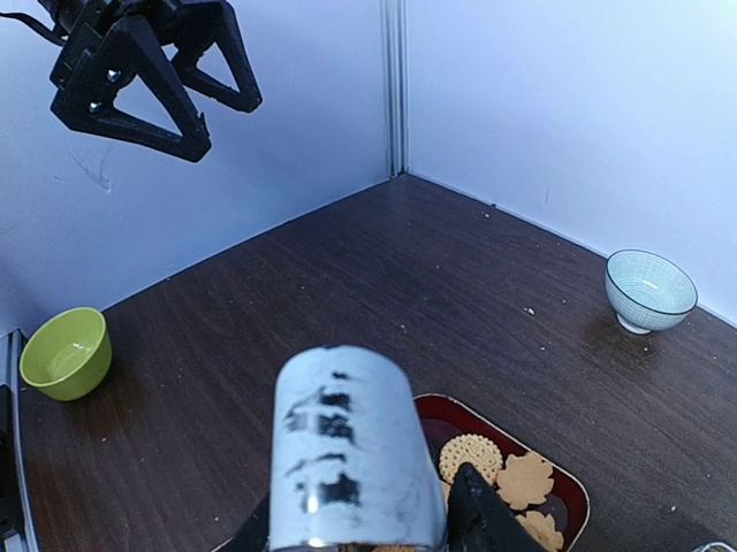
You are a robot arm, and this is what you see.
Question: I'm teleoperating. How do I nudge the gripper in its own frame to get to the brown cookie @ (525, 482)? (in cm)
Answer: 10cm right, 14cm down and 9cm forward

Question: How far is the dark red tray @ (446, 419) displaced sideways from the gripper fingers? (in cm)
Answer: 6cm right

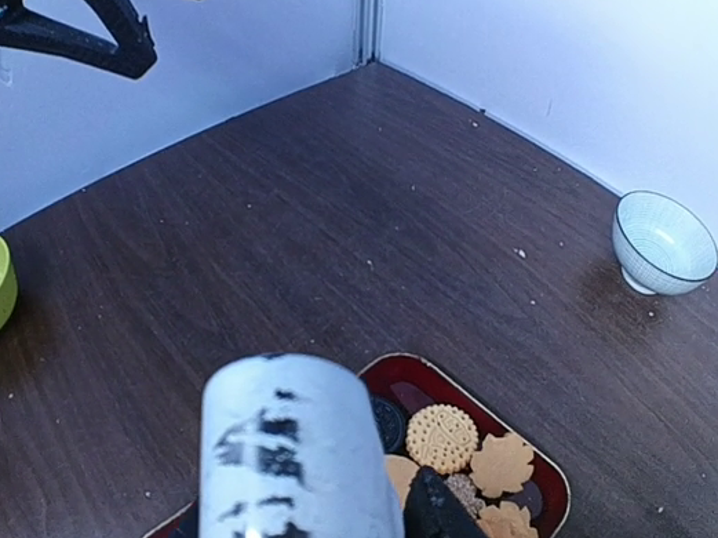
Question: How far is the brown cookie @ (441, 433) displaced sideways from the gripper fingers? (in cm)
Answer: 8cm right

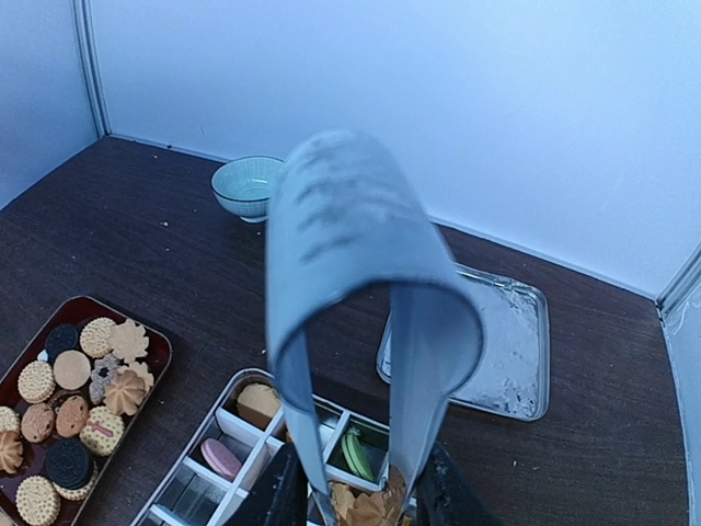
Question: How far is the red tray @ (81, 309) displaced sideways from the gripper fingers? (in cm)
Answer: 31cm left

